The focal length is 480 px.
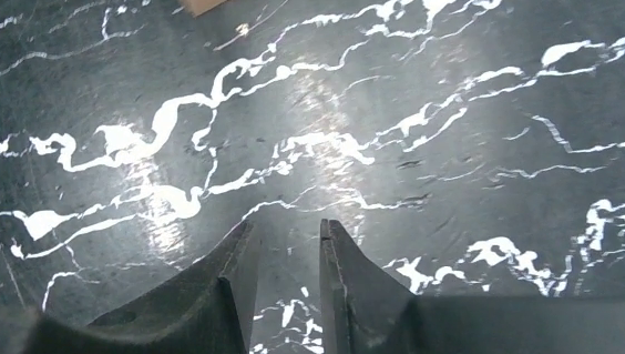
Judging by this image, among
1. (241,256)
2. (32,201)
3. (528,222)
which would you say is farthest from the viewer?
(528,222)

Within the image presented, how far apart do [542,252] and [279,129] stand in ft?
0.577

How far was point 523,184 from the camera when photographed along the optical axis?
28.9cm

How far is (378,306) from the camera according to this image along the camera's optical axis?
79mm

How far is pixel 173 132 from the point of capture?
265 mm

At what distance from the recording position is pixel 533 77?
286 millimetres

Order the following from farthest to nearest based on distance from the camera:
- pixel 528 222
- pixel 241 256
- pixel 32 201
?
1. pixel 528 222
2. pixel 32 201
3. pixel 241 256

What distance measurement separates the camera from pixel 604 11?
28.9cm

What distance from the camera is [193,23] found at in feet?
0.864

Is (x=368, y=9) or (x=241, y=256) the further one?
(x=368, y=9)

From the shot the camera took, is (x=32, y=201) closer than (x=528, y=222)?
Yes

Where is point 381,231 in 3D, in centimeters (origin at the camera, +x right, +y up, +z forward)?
(4.0, -3.2, 28.1)

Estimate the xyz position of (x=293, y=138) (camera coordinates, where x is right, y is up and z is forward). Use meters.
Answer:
(-0.011, 0.022, 0.273)

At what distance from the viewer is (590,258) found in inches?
11.64

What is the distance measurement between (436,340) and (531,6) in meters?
0.295

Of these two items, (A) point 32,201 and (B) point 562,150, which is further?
(B) point 562,150

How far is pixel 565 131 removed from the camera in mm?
290

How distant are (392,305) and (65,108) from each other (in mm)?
238

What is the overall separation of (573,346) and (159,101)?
10.19 inches

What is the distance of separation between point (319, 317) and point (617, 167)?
205mm

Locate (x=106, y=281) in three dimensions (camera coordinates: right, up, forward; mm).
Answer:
(-114, -58, 266)

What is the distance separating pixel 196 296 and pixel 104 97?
0.684 feet

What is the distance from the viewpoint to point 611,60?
29.1 cm
